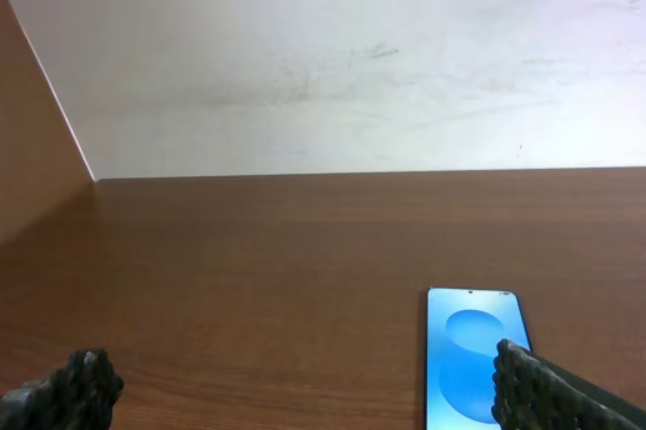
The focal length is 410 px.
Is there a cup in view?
No, there isn't.

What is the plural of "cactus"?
Cacti or cactuses

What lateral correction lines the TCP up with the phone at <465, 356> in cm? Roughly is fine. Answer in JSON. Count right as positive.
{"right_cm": 11}

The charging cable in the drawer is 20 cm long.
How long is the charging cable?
The charging cable is 20 cm long.

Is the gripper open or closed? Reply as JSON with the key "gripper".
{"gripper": "open"}

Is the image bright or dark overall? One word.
Bright

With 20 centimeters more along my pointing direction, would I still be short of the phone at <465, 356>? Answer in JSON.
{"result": false}

